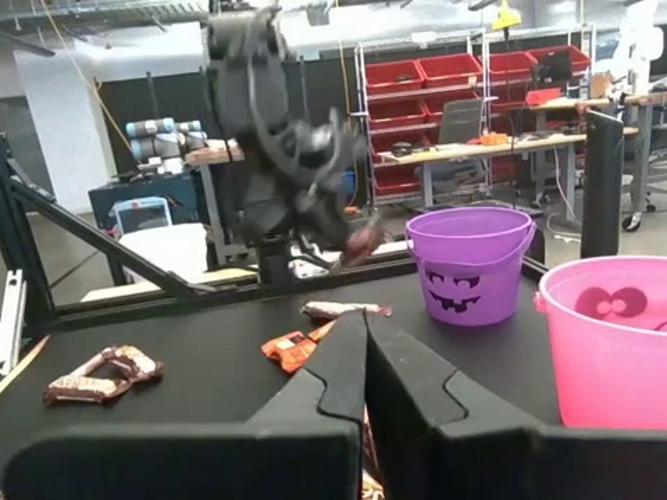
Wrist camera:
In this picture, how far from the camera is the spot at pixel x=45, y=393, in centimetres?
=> ~48 centimeters
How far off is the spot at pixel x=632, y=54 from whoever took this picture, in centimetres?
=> ~351 centimeters
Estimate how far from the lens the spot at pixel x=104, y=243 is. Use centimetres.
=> ~67 centimeters
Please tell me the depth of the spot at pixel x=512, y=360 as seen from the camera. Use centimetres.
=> ~46 centimeters
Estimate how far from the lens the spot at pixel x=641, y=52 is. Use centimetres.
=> ~348 centimeters
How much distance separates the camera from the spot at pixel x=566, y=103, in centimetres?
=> ~370 centimeters
